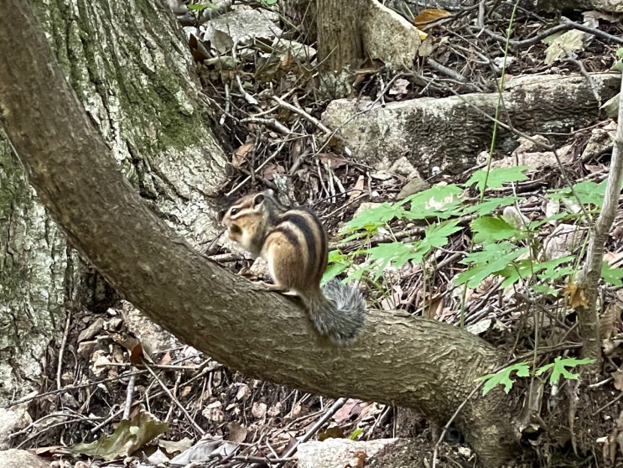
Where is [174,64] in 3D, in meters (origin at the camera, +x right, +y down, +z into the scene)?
(-0.84, -1.05, 4.97)

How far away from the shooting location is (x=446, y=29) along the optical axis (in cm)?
596

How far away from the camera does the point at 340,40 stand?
5555 millimetres

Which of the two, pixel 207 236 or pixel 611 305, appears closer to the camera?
pixel 611 305

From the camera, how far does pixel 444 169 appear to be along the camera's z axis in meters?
4.93

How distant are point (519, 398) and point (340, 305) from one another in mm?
724

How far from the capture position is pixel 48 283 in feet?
13.9

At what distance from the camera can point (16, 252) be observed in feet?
13.8

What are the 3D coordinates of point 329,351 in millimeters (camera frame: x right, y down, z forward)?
(60, 399, 2748)

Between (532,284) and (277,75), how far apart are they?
335 cm

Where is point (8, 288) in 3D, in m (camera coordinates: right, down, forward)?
(-1.56, 0.28, 4.16)

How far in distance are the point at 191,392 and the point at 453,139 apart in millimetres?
2203

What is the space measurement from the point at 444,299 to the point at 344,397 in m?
1.07

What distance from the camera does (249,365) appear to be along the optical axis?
8.64 feet

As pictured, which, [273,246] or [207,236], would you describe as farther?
[207,236]

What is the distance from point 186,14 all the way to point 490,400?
14.7ft

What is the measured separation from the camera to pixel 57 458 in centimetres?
372

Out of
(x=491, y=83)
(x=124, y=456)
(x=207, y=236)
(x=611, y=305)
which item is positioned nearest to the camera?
(x=611, y=305)

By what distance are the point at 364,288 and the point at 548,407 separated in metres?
1.50

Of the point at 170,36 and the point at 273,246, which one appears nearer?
the point at 273,246

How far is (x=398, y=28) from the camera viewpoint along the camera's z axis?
217 inches

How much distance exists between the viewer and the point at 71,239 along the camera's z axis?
224 centimetres

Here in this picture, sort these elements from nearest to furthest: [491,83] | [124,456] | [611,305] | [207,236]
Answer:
[611,305]
[124,456]
[207,236]
[491,83]
